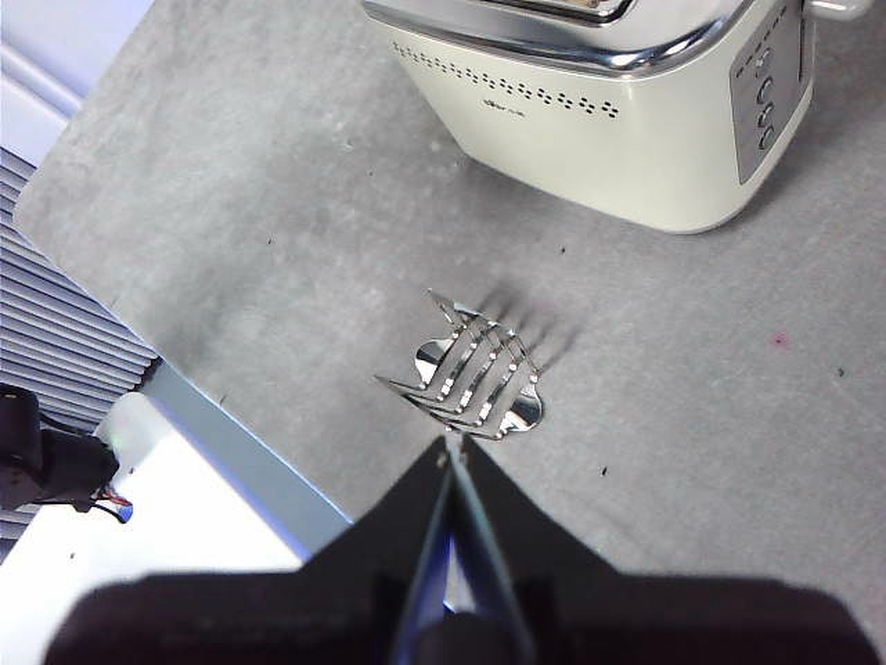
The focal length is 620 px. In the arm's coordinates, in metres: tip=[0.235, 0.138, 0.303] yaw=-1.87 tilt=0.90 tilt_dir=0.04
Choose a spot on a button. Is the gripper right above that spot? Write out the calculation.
Button: at (764, 93)
Spot straight below the gripper: (643, 588)
Offset right in the image ≈ 0.105 m
Offset up in the image ≈ 0.230 m
Image right, in the arm's axes = (cos(yaw), sin(yaw)) = (cos(-1.87), sin(-1.87)) = (-0.295, -0.956)
Image up, in the arm's axes = (-sin(yaw), cos(yaw)) = (0.956, -0.295)
Move = offset right * image right + offset up * image up = 0.105 * (-0.295, -0.956) + 0.230 * (0.956, -0.295) = (0.189, -0.168) m
Goal = tip + move = (0.235, 0.138) + (0.189, -0.168) = (0.424, -0.030) m
Length of the move = sqrt(0.189^2 + (-0.168)^2) = 0.253 m
Lined up (within 0.02 m)? 0.253 >= 0.02, so no
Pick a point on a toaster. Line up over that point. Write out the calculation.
Toaster: at (651, 111)
Spot straight below the gripper: (643, 588)
Offset right in the image ≈ 0.048 m
Offset up in the image ≈ 0.203 m
Image right, in the arm's axes = (cos(yaw), sin(yaw)) = (cos(-1.87), sin(-1.87)) = (-0.295, -0.956)
Image up, in the arm's axes = (-sin(yaw), cos(yaw)) = (0.956, -0.295)
Move = offset right * image right + offset up * image up = 0.048 * (-0.295, -0.956) + 0.203 * (0.956, -0.295) = (0.180, -0.106) m
Goal = tip + move = (0.235, 0.138) + (0.180, -0.106) = (0.415, 0.032) m
Length of the move = sqrt(0.180^2 + (-0.106)^2) = 0.209 m
Already lined up (within 0.02 m)? 0.209 >= 0.02, so no
